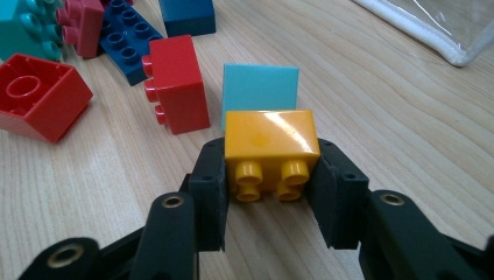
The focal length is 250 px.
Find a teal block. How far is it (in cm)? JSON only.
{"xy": [260, 85], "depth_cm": 11.1}
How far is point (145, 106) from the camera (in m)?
0.133
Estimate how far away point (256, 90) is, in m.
0.111
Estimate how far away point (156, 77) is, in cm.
10.2
